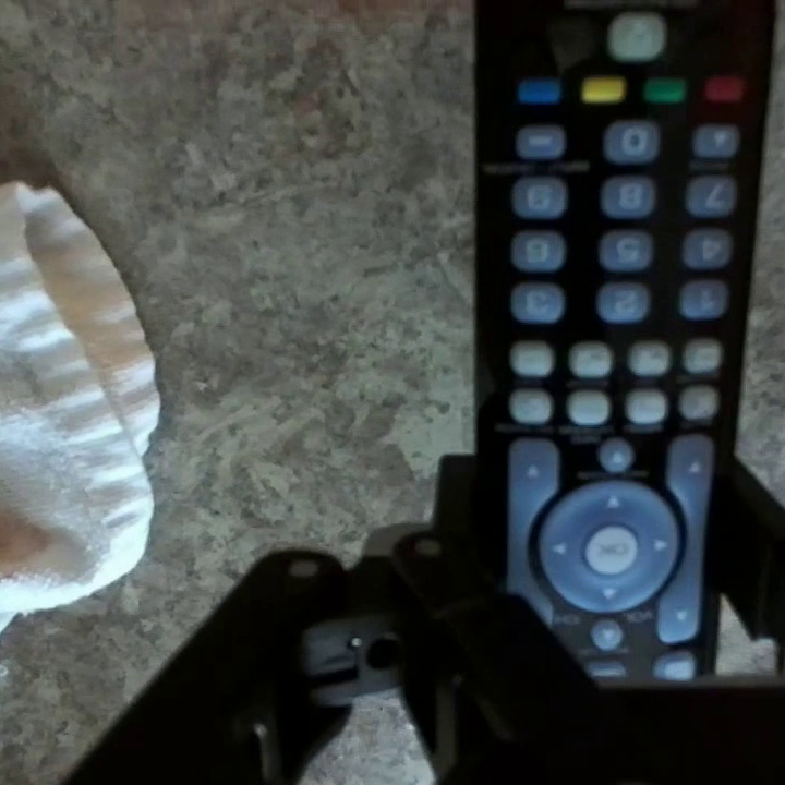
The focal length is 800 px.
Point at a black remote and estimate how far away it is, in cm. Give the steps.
Position in the image: (618, 83)
Opposite edges: (477, 341), (742, 342)
Size in pixels = √((742 - 477)² + (342 - 341)²) = 265 px
Real size ≈ 4.6 cm
Distance from the camera = focal length · real size / size in pixels = 800 · 4.6 / 265 = 13.9 cm
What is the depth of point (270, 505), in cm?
24.7
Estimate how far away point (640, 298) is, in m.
0.14
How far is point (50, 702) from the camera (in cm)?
28.7
